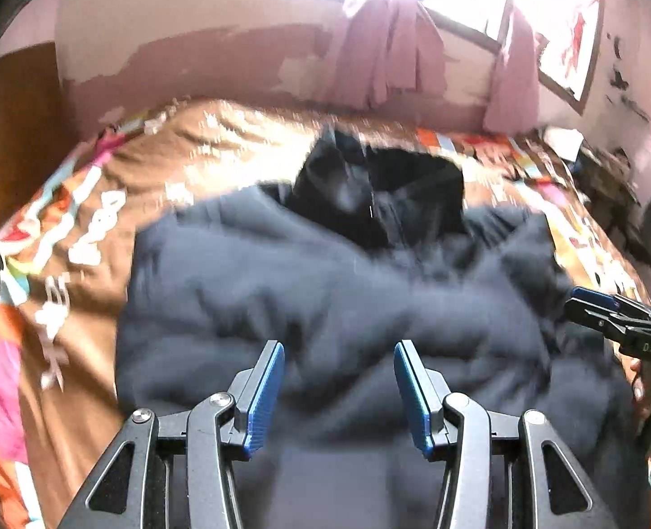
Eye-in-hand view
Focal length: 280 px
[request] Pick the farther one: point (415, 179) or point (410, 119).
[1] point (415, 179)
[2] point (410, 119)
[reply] [2]
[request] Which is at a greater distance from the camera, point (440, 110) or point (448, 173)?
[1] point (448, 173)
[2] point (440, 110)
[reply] [2]
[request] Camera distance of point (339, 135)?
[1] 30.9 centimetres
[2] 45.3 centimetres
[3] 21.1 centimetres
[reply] [1]
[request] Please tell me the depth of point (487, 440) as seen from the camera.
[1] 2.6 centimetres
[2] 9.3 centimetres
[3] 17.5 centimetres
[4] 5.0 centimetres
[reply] [4]
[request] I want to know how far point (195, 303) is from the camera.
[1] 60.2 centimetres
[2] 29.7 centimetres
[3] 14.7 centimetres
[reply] [3]
